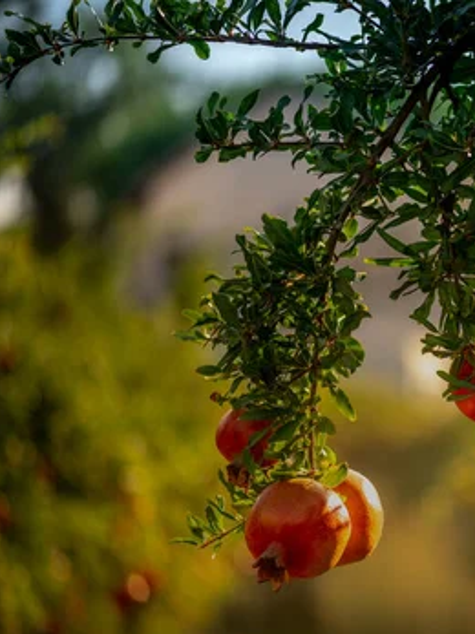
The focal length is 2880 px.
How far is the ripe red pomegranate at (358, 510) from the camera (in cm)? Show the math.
Opposite edges: (352, 468), (355, 563)
True size ≈ 8.5 cm
Apparent size = √((355 − 352)² + (563 − 468)²) = 95 px
Depth = focal length × true size / apparent size = 2880 × 8.5 / 95 = 257.7 cm
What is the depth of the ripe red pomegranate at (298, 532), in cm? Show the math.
Opposite edges: (297, 478), (297, 579)
True size ≈ 8.8 cm
Apparent size = 579 − 478 = 101 px
Depth = focal length × true size / apparent size = 2880 × 8.8 / 101 = 250.9 cm
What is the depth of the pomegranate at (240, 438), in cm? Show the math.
Opposite edges: (214, 436), (270, 436)
True size ≈ 4.9 cm
Apparent size = 270 − 214 = 56 px
Depth = focal length × true size / apparent size = 2880 × 4.9 / 56 = 252.0 cm
